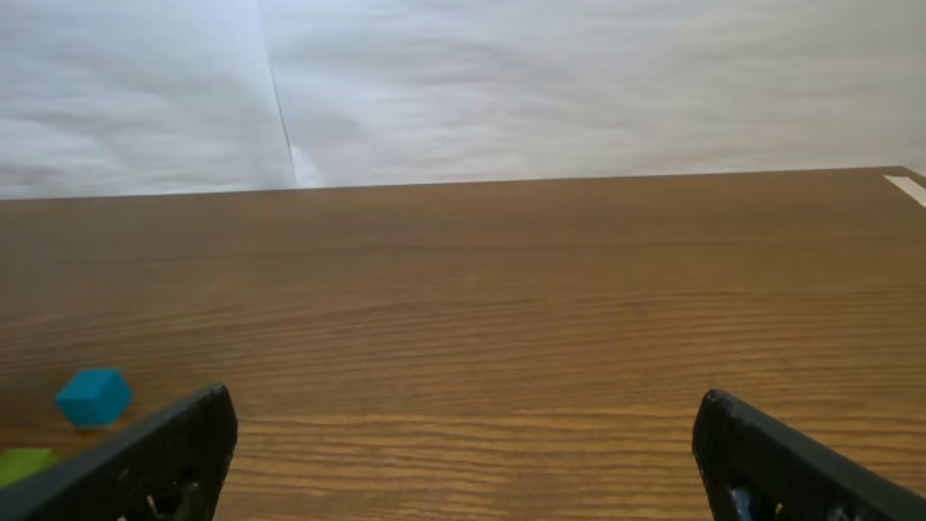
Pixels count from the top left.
Prompt: The distance from the gripper fingertips to the blue cube at (x=91, y=397) is what? Reply in plain English.
Response: The blue cube at (x=91, y=397) sits 0.322 m from the gripper's fingertips.

